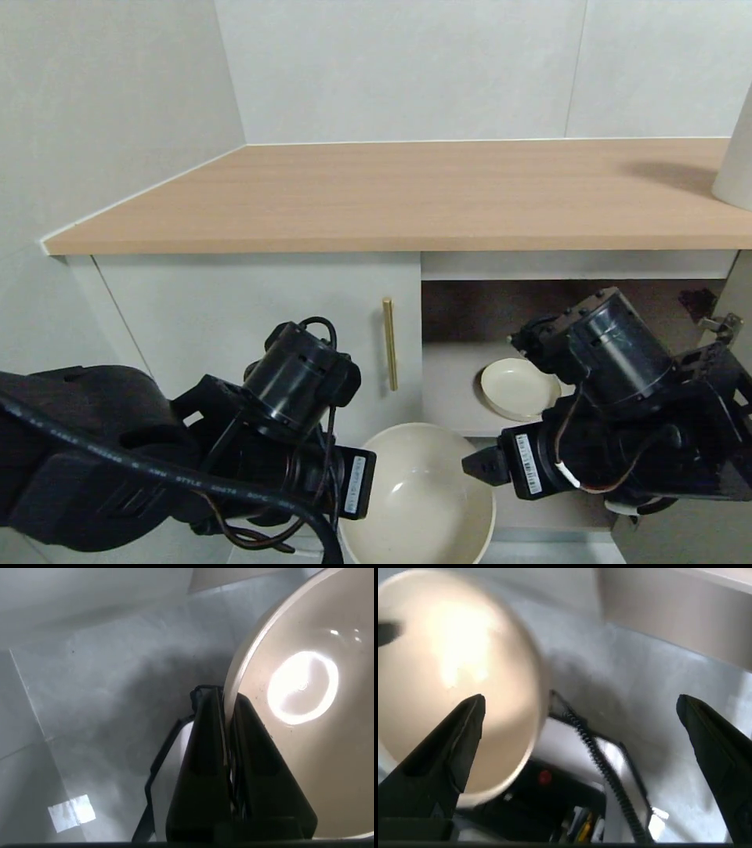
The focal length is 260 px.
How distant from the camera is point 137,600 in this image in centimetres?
44.3

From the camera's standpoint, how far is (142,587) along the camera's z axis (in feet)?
1.273

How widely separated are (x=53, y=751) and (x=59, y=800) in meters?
0.126

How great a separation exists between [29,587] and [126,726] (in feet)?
1.458

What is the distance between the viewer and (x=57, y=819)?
2.135ft

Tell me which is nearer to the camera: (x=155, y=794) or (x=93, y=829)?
(x=155, y=794)

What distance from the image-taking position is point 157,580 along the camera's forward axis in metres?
0.378

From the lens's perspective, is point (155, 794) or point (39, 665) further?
point (39, 665)

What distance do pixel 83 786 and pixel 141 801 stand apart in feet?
0.547

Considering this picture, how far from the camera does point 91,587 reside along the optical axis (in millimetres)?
333

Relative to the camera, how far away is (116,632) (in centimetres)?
64.6

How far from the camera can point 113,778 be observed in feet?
2.375

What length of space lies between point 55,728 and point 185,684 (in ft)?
1.153

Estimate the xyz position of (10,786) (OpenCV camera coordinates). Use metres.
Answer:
(-0.337, 0.150, 0.507)

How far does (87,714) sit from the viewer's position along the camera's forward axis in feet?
2.221

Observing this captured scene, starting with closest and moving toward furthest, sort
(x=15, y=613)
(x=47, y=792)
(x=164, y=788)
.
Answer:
(x=15, y=613)
(x=164, y=788)
(x=47, y=792)

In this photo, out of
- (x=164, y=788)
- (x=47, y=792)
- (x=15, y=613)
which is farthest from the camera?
(x=47, y=792)

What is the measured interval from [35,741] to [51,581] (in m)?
0.462

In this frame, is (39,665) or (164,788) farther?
(39,665)

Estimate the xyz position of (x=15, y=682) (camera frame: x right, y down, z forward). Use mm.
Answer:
(-399, -59, 619)

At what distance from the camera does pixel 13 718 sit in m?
0.576

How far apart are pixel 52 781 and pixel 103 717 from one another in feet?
0.664

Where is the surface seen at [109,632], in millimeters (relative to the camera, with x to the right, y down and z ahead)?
(-190, -188, 644)
